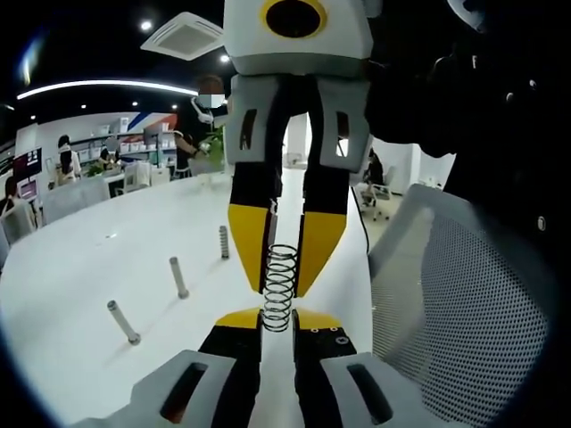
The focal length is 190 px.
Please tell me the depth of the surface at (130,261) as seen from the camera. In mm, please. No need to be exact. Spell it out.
two hundred sixty-three millimetres
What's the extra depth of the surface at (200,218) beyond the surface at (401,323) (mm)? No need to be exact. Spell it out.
three hundred twenty-one millimetres
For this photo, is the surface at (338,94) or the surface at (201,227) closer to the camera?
the surface at (338,94)
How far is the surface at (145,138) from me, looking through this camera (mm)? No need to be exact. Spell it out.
two thousand nine hundred ninety millimetres
